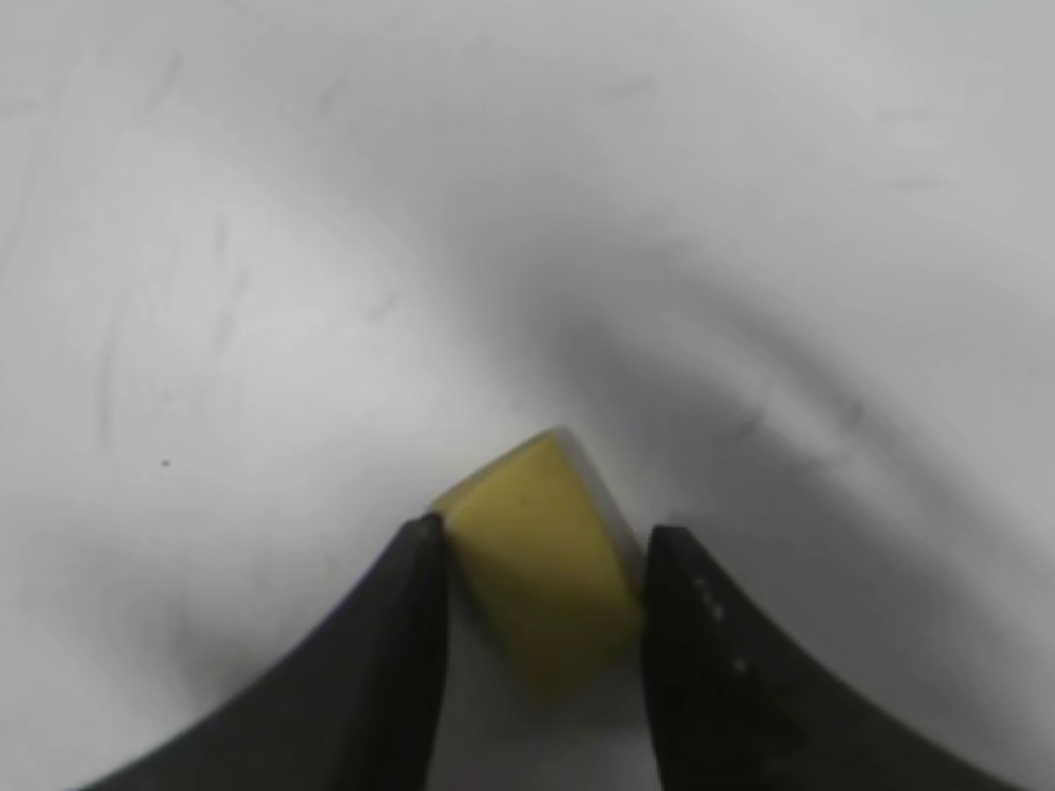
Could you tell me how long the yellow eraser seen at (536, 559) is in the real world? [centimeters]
The longest side of the yellow eraser seen at (536, 559) is approximately 3.2 centimeters.
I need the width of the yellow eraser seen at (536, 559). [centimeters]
The real width of the yellow eraser seen at (536, 559) is roughly 2.0 centimeters.
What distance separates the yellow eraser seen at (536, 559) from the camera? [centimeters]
The estimated depth of the yellow eraser seen at (536, 559) from the camera is 11.1 centimeters.
